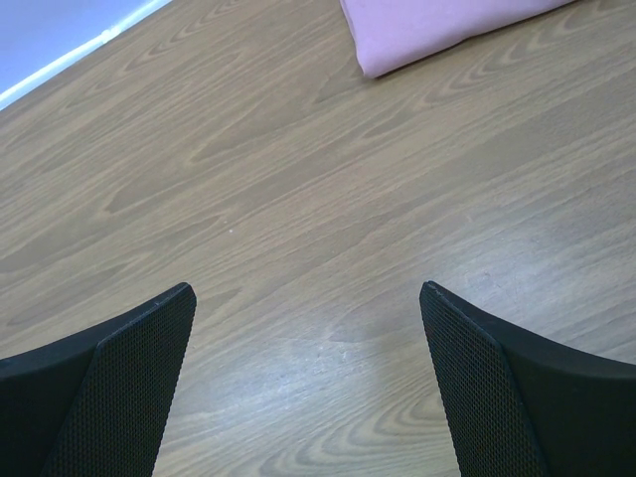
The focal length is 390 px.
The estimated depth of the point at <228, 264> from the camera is 33.6 cm.
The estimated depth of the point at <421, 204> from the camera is 29.6 cm.
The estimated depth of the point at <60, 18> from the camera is 47.2 cm.
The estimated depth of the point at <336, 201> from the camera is 32.0 cm.
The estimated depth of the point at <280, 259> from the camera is 32.1 cm.
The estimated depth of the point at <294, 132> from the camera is 35.3 cm.
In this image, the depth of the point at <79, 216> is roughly 41.1 cm.
